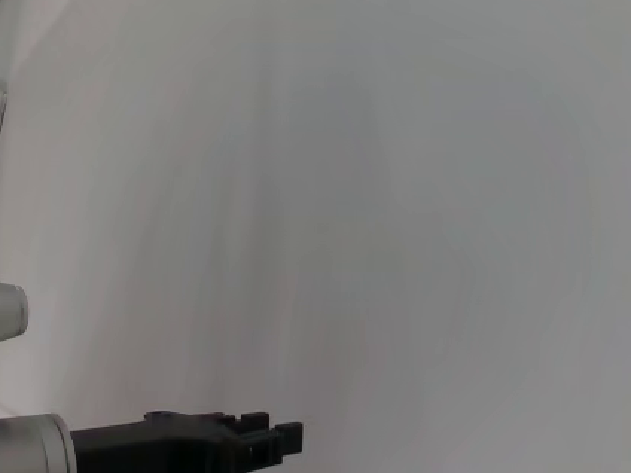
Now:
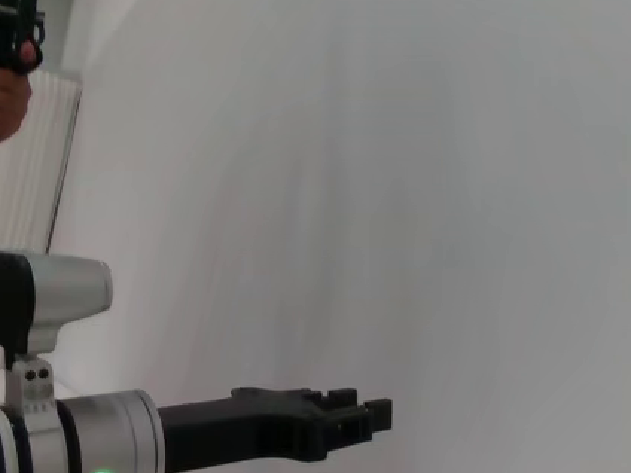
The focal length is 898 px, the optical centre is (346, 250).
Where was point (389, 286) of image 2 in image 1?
[312, 306]
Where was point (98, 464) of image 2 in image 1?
out of view
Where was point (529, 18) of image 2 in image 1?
[447, 51]
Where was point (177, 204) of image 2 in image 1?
[104, 219]
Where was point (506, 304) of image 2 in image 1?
[423, 325]
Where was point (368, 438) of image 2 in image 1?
[278, 461]
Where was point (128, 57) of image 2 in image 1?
[57, 68]
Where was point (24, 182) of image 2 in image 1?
out of view
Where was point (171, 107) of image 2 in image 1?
[100, 121]
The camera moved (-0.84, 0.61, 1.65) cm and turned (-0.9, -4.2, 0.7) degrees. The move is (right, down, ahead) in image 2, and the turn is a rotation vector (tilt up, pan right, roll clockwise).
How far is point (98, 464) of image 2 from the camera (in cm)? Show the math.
Match in image 1: out of view, so can't triangulate
Depth by eye ≈ 33.8 cm
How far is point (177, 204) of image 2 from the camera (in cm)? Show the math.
Match in image 1: (104, 219)
Lens distortion: small
Without the rotation = (104, 219) rotated by (0.9, 4.2, -0.7) degrees = (173, 208)
Parallax in x = 173 − 177 = -4 px, too small to triangulate
Depth by eye ≈ 138.4 cm
